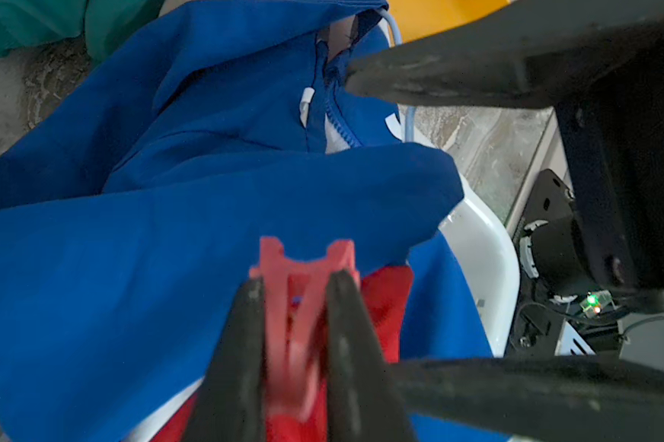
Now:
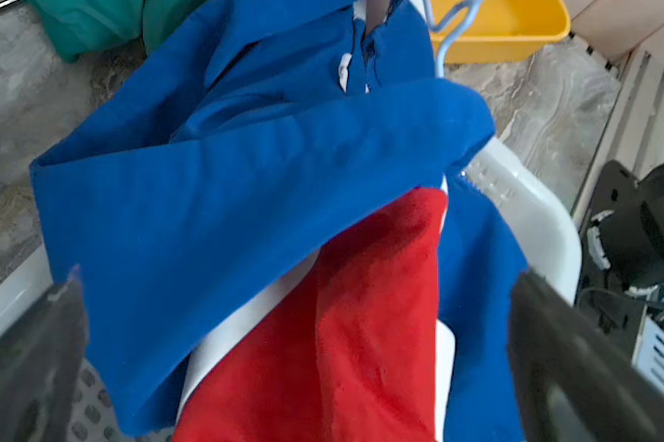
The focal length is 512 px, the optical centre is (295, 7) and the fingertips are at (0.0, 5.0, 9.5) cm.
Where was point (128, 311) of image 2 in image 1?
[58, 387]
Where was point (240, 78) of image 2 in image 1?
[191, 109]
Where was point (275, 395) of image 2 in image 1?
out of view
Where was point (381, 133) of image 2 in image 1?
[350, 204]
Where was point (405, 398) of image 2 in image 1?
out of view
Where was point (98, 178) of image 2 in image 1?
[25, 231]
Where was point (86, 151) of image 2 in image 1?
[13, 192]
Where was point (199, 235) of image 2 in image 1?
[139, 309]
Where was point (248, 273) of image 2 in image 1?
[191, 355]
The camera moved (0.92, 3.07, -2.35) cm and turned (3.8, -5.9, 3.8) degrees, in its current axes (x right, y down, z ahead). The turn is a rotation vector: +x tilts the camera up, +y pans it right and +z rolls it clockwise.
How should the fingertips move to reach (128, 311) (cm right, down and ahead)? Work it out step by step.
Same point in image 1: (58, 387)
Lens distortion: small
With the camera's turn undone = (58, 387) rotated by (-3.8, 5.9, -3.8) degrees = (135, 439)
Parallax in y = 439 − 311 = 128 px
Pixels from centre = 439 − 7 = 432 px
Depth = (focal length × move down − pixels from centre × move ahead) / parallax = (512 × 3.07 − 432 × (-2.35)) / 128 = (1571.84 − (-1015.2)) / 128 = 2587.04 / 128 = 20.2 cm
Right of the camera ≈ -6.6 cm
Down from the camera ≈ 11.2 cm
From the fingertips = (right, down, depth) − fingertips = (-6.6, 11.2, 20.2) − (0.0, 5.0, 9.5) = (-6.6, 6.2, 10.7) cm
If I closed now, would that point be between the fingertips? no
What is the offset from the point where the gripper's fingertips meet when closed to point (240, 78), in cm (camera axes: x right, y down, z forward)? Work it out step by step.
Same point in image 1: (191, 109)
Lens distortion: small
With the camera's turn undone = (191, 109) rotated by (-3.8, 5.9, -3.8) degrees = (252, 148)
Parallax in y = 148 − 78 = 70 px
Pixels from centre = 148 − 7 = 141 px
Depth = (focal length × move down − pixels from centre × move ahead) / parallax = (512 × 3.07 − 141 × (-2.35)) / 70 = (1571.84 − (-331.35)) / 70 = 1903.19 / 70 = 27.2 cm
Right of the camera ≈ -2.9 cm
Down from the camera ≈ 3.5 cm
From the fingertips = (right, down, depth) − fingertips = (-2.9, 3.5, 27.2) − (0.0, 5.0, 9.5) = (-2.9, -1.5, 17.7) cm
If I closed now, would that point be between the fingertips? no
